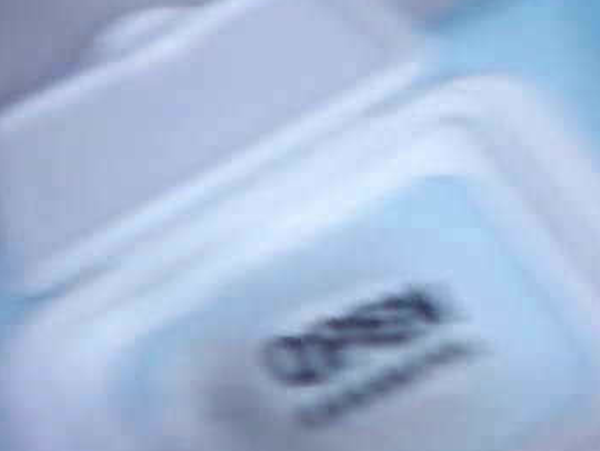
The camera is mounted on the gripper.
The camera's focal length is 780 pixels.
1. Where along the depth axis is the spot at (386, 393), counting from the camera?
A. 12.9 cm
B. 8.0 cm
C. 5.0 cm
A
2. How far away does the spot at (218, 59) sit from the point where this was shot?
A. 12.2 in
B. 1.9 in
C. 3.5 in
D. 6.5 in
D
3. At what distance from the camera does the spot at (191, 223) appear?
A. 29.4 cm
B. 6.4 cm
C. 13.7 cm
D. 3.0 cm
C
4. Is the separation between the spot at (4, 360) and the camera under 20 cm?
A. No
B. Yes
B
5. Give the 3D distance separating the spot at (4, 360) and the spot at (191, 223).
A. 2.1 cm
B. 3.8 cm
B
